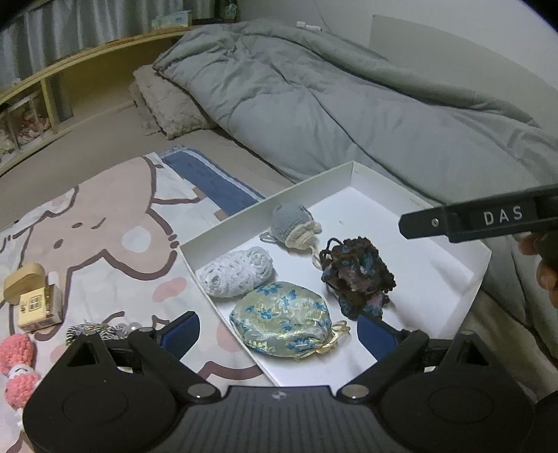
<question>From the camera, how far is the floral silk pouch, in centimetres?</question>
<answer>~23cm</answer>
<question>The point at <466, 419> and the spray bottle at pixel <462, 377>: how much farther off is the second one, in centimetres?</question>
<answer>I can't find the spray bottle in this picture.</answer>
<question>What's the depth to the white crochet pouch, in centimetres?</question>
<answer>~27cm</answer>
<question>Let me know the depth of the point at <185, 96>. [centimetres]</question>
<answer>~62cm</answer>
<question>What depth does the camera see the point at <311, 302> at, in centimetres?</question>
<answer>~25cm</answer>
